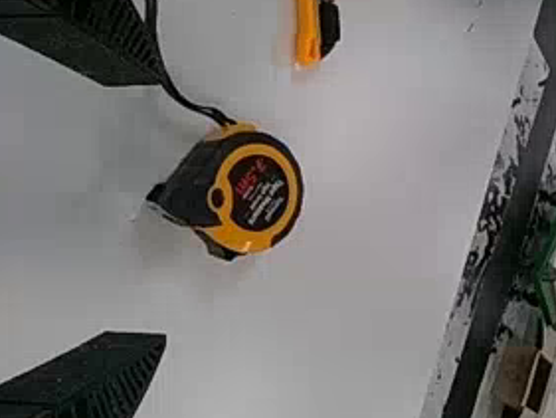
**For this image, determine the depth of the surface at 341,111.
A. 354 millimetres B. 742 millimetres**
A.

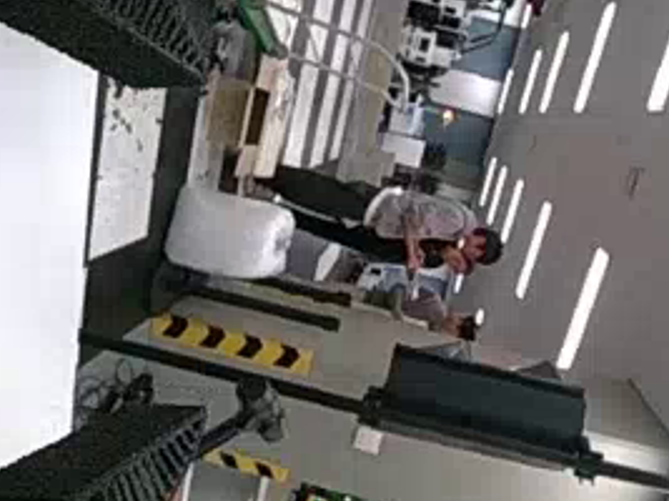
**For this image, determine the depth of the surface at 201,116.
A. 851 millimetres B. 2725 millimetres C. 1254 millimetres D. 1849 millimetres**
B.

